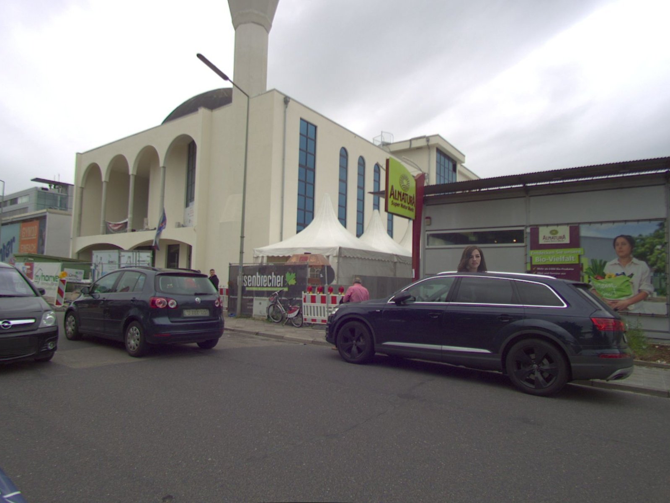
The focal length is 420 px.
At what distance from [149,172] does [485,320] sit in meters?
38.1

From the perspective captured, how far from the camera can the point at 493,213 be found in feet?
51.1

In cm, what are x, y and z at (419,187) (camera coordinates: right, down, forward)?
(299, -220, 1507)

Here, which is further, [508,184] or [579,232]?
[508,184]

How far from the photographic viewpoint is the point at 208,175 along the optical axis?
85.5ft

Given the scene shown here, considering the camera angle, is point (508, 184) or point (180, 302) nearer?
point (180, 302)

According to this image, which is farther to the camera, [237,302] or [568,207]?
[568,207]

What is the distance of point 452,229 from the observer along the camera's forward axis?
16.4 metres

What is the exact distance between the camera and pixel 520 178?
14645mm

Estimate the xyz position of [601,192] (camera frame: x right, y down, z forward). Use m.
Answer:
(8.43, -1.81, 13.79)

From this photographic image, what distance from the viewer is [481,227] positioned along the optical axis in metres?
15.8

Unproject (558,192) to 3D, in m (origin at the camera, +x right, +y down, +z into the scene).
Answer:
(7.45, -1.91, 14.47)

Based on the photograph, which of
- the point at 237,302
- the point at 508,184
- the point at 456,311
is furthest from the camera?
the point at 508,184

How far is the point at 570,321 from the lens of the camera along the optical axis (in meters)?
5.82

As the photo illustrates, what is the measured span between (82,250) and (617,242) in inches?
1452

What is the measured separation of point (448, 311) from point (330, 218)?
46.5 feet

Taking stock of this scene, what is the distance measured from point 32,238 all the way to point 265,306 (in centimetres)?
3929

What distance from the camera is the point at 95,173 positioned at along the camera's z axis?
1446 inches

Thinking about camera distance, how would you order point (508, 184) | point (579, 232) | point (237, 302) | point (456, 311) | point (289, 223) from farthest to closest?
point (289, 223)
point (508, 184)
point (579, 232)
point (237, 302)
point (456, 311)

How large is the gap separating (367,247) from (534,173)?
308 inches

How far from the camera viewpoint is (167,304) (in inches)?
266

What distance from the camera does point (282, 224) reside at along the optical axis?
76.8 ft

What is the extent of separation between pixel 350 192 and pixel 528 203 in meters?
16.0
